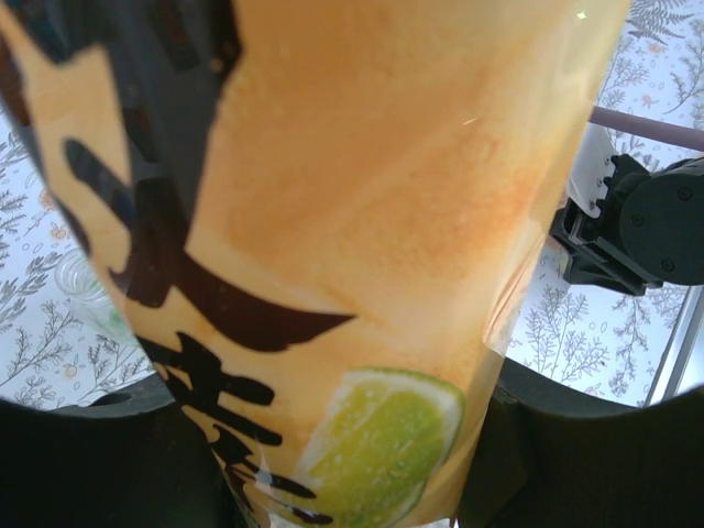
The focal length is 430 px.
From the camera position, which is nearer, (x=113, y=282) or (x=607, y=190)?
(x=113, y=282)

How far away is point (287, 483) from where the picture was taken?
79 mm

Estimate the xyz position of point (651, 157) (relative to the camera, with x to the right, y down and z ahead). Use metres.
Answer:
(0.332, -0.117, 0.466)

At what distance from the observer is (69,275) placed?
394mm

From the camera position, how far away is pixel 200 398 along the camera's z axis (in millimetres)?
70

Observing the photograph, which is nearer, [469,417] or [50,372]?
[469,417]

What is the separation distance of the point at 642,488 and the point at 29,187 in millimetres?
517

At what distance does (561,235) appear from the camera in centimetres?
32.6

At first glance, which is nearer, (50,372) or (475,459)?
(475,459)

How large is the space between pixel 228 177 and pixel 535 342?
1.330ft

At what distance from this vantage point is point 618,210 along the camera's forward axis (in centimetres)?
30.3

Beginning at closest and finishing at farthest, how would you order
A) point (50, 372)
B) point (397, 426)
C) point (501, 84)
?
point (501, 84) → point (397, 426) → point (50, 372)

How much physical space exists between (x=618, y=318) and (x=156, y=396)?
0.45 metres

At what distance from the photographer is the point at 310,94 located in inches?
1.69

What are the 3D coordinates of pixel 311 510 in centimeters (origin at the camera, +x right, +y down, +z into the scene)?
(-0.7, 4.7, 8.2)

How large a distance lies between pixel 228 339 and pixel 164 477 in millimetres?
28

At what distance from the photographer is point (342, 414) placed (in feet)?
0.22

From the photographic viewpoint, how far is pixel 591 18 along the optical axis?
0.04m

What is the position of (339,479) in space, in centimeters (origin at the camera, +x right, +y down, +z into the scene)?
(-0.1, 3.7, 7.5)

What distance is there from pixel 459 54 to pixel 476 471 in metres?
0.08

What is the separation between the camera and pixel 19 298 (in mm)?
386

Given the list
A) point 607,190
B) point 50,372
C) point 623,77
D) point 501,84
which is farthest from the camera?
point 623,77

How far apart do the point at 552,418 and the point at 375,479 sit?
32mm
